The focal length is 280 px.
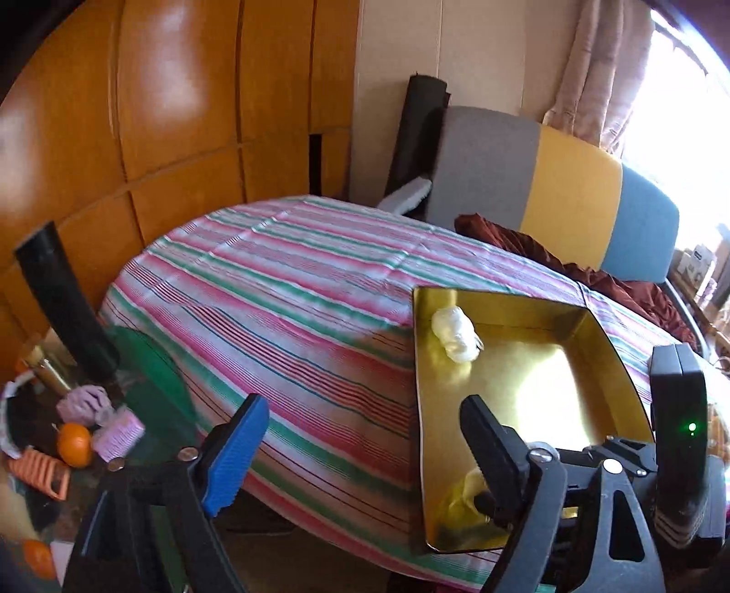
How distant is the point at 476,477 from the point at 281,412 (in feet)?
0.591

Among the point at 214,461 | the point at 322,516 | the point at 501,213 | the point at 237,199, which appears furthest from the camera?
the point at 501,213

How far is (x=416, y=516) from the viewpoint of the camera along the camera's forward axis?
18.2 centimetres

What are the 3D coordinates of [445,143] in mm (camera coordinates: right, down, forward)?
(319, -680, 897)

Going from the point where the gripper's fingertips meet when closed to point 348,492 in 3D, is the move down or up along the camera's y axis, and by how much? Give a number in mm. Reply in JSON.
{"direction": "down", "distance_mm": 106}

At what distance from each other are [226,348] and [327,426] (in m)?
0.157

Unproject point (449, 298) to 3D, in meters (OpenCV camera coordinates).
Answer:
(0.105, -0.026, 0.332)

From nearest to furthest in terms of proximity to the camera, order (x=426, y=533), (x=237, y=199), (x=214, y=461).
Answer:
(x=214, y=461)
(x=426, y=533)
(x=237, y=199)

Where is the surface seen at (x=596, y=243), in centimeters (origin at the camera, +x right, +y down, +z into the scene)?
(89.4, -29.0, 76.6)

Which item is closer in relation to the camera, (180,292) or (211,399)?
(211,399)

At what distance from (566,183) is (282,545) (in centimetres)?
143.7

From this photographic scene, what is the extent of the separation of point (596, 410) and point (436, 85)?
1.265m

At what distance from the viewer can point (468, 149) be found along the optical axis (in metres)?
0.869

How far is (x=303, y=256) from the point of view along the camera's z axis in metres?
0.469

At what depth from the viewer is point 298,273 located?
428mm

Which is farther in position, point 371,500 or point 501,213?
point 501,213

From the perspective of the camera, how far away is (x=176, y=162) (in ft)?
1.691

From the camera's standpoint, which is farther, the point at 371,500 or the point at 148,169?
the point at 148,169

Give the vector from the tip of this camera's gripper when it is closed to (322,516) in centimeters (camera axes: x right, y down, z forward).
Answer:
(-3.2, 12.4, 5.3)

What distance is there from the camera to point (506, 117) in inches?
29.76

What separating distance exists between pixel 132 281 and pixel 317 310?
15.43 inches

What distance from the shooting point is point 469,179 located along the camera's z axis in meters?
0.915

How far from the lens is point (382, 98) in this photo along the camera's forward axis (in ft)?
3.506

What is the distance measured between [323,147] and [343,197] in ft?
1.239

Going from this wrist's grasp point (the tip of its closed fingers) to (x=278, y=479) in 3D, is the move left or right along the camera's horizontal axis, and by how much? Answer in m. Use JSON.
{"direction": "left", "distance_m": 0.072}

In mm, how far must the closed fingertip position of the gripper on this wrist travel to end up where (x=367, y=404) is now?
141

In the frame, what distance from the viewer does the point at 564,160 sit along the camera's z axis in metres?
0.711
